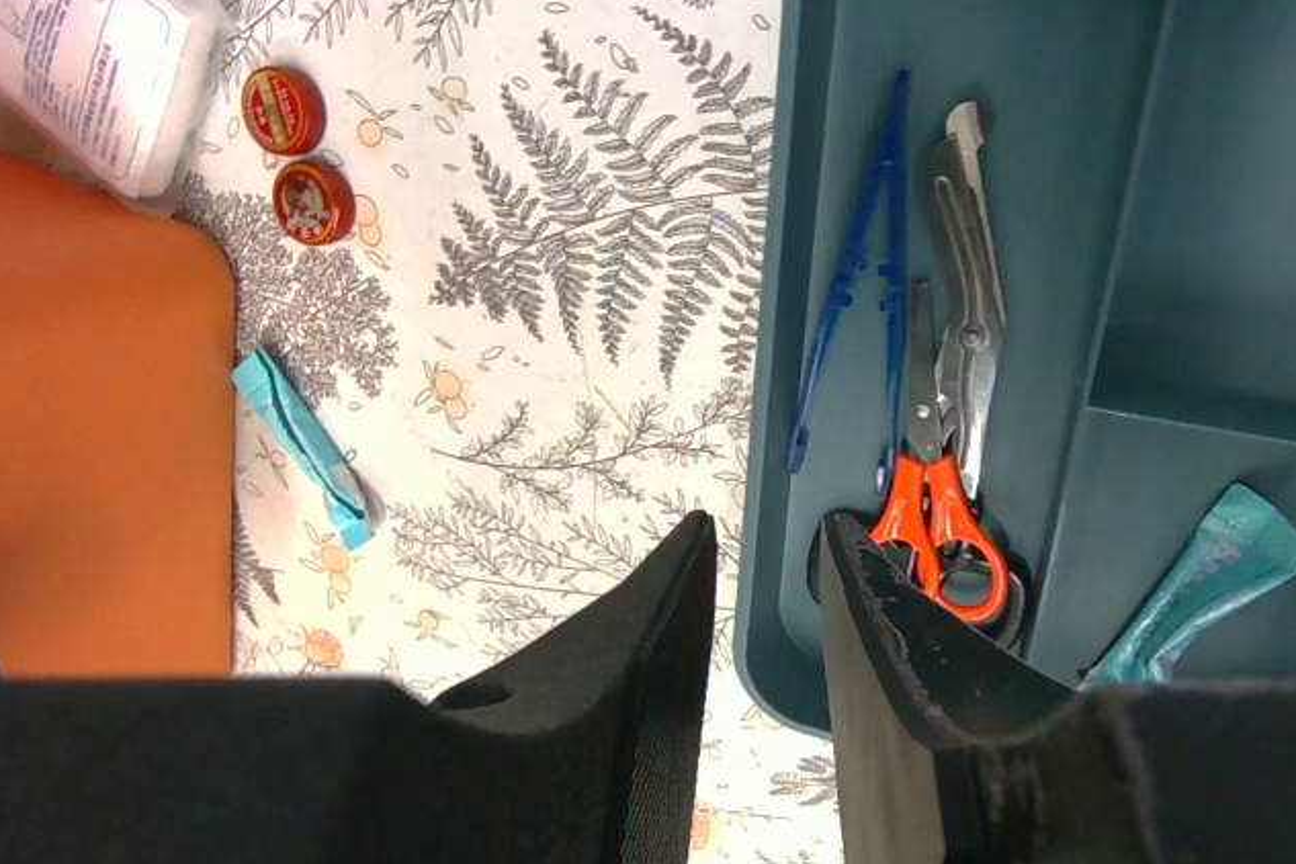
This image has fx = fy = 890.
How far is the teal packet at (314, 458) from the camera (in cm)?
30.8
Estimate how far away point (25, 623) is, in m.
0.260
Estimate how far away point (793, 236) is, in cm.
21.6
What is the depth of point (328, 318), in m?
0.292
